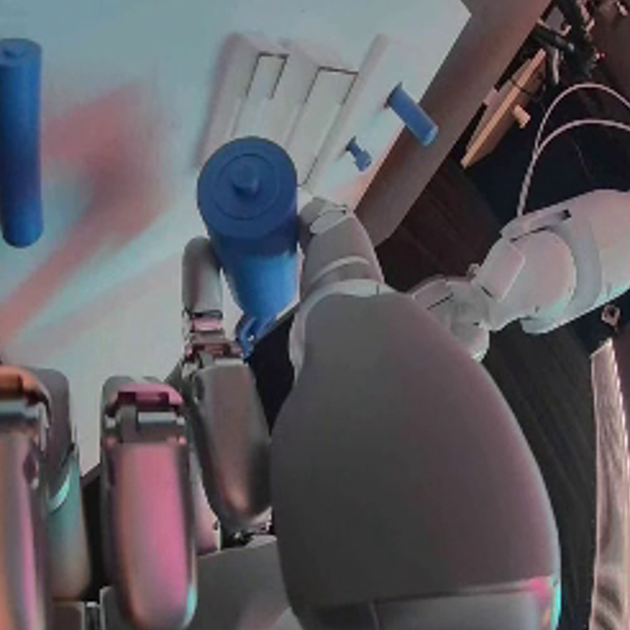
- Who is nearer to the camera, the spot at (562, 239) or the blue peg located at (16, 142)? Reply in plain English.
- In the depth comparison of the spot at (562, 239) and the blue peg located at (16, 142), the closer one is the blue peg located at (16, 142).
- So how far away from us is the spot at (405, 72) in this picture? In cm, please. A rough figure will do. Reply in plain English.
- The distance from the camera to the spot at (405, 72) is 25 centimeters.
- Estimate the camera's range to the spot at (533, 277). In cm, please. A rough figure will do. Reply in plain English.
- In camera coordinates, the spot at (533, 277) has a depth of 33 centimeters.
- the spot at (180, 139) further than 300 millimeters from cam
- No
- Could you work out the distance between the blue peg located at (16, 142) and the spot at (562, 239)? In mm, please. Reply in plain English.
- Measured in 3D, the distance from the blue peg located at (16, 142) to the spot at (562, 239) is 443 millimeters.
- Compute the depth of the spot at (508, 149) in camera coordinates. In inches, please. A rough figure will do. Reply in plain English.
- The spot at (508, 149) lies at roughly 80 inches from the camera.
